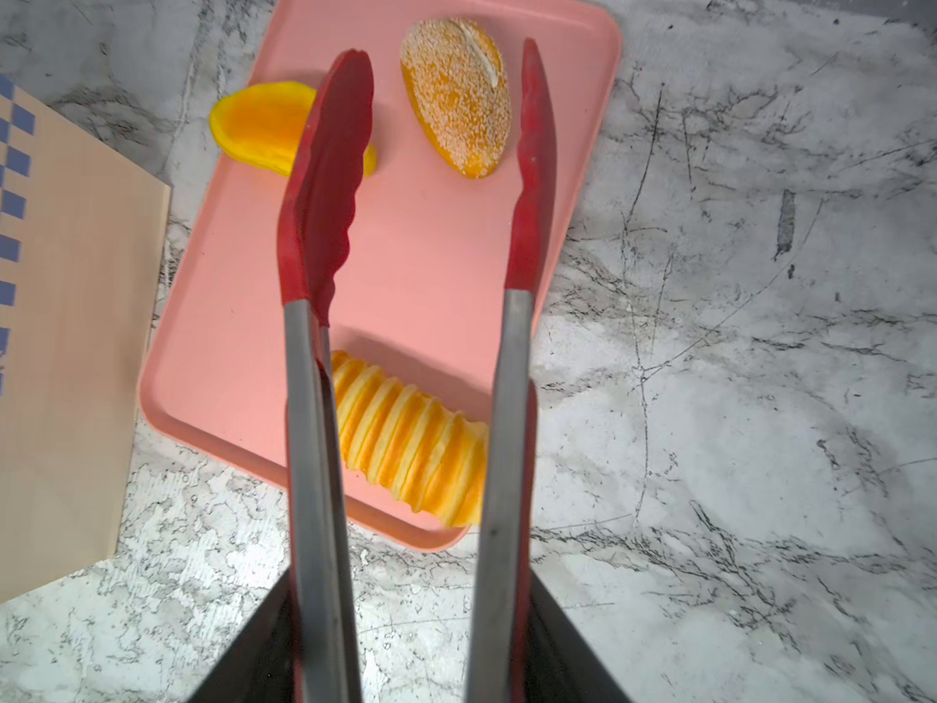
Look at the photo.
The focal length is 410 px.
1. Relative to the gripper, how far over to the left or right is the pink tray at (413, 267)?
Best guess: 6 millimeters right.
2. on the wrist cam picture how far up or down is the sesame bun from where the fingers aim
Offset is 102 millimeters up.
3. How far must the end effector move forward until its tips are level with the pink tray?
Roughly 238 millimeters ahead of the tips.
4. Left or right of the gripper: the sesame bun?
Going by the photo, right.
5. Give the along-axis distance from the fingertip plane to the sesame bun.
I'd say 240 millimeters.
